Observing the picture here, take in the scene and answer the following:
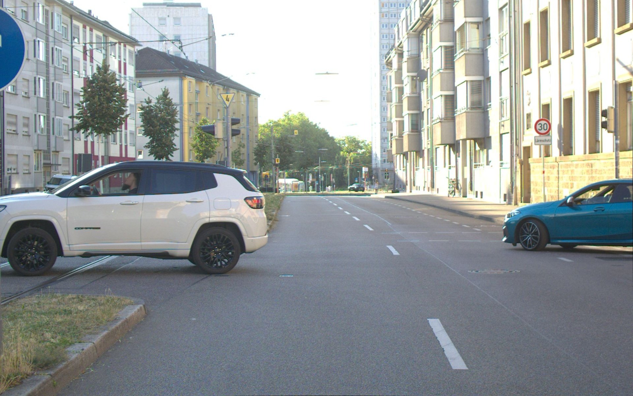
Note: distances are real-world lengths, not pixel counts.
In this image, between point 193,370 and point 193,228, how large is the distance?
786 centimetres

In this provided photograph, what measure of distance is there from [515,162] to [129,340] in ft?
132

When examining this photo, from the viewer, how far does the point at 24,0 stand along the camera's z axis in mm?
79906

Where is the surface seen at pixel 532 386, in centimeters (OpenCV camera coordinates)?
(159, 139, 822)

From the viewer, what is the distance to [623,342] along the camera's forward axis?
34.0 feet

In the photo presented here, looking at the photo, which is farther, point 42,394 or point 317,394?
point 317,394

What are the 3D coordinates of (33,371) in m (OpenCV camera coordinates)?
(-1.89, 1.18, 7.60)

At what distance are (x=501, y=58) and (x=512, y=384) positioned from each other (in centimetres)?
4444

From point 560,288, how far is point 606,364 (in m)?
5.90

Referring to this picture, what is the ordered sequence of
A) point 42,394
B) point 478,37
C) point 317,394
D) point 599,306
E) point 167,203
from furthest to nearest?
1. point 478,37
2. point 167,203
3. point 599,306
4. point 317,394
5. point 42,394

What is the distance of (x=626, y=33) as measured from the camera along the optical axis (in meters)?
32.0

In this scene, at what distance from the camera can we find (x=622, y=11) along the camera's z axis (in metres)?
32.1

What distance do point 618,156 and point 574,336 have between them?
22684 millimetres

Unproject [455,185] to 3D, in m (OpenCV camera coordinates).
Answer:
(8.50, -0.53, 67.99)

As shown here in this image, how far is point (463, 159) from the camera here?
65.5 metres

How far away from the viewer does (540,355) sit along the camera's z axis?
31.5 feet

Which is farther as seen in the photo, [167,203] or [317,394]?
[167,203]

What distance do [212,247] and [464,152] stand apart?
4720 centimetres

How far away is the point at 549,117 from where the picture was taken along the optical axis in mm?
41791

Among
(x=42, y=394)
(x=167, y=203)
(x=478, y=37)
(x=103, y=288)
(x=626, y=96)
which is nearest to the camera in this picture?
(x=42, y=394)

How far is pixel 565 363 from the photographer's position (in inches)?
364

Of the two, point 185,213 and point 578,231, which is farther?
point 578,231

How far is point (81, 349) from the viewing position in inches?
351
